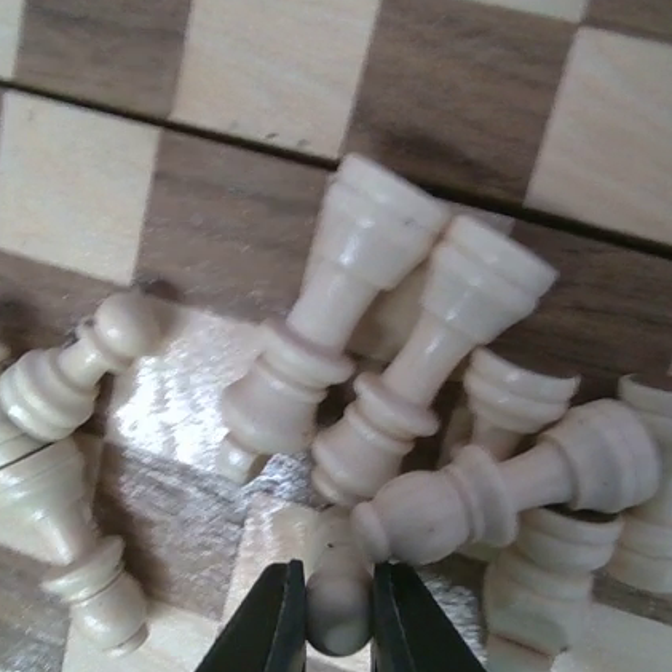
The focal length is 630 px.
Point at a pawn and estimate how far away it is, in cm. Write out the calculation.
Location: (48, 390)
Edges: (13, 422), (151, 309)
Apparent size = √((151 - 13)² + (422 - 309)²) = 178 px
Physical size ≈ 3.0 cm
Distance from the camera = focal length × physical size / apparent size = 630 × 3.0 / 178 = 10.6 cm
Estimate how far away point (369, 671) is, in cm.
11.8
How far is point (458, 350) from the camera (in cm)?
9.3
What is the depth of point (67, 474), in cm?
11.2
